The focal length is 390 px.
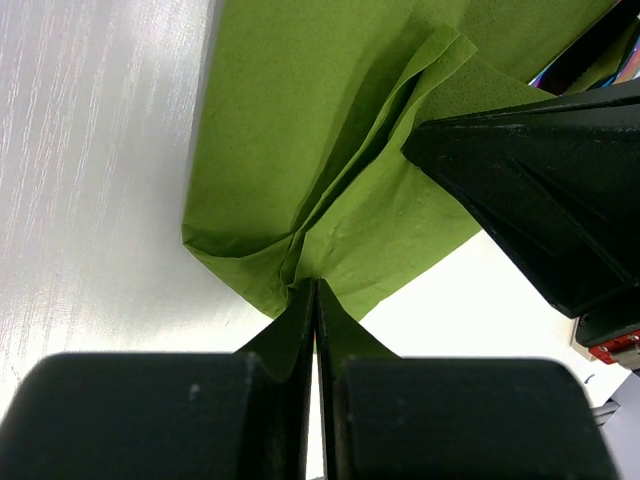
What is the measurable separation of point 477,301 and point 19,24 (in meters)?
0.238

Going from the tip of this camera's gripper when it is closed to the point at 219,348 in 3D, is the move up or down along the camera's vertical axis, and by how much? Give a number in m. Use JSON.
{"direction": "down", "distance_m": 0.024}

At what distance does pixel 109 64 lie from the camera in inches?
3.67

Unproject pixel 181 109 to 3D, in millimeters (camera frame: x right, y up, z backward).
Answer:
(-38, 36, -106)

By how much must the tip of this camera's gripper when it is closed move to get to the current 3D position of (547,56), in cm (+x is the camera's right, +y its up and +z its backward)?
(9.5, 9.4, -0.8)

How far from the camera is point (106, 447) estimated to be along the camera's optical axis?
30 millimetres

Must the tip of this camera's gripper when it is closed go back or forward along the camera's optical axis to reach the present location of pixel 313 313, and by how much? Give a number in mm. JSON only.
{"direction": "back", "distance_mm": 35}

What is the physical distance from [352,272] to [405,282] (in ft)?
0.099

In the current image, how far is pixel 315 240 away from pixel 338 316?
0.140 feet

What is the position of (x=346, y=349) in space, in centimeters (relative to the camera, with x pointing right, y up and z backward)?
(0.6, -2.3, -8.5)

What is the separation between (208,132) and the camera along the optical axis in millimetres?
111

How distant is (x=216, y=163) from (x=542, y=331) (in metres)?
0.305

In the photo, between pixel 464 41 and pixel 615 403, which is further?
pixel 615 403

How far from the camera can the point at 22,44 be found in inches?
3.31

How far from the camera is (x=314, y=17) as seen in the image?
10.9 cm

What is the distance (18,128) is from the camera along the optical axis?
91 millimetres

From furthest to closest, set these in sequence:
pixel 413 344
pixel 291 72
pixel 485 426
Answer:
1. pixel 413 344
2. pixel 291 72
3. pixel 485 426

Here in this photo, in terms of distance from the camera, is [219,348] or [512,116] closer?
[512,116]

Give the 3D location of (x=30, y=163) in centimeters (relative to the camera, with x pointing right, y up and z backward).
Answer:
(-7.1, 1.9, -9.5)

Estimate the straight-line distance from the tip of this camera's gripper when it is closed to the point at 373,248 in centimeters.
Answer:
3.0

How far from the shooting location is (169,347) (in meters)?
0.144

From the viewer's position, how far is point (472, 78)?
0.143 metres

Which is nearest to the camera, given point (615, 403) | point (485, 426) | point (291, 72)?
point (485, 426)

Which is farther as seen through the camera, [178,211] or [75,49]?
[178,211]

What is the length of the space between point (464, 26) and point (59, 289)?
0.155 m

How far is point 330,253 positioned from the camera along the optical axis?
5.95 inches
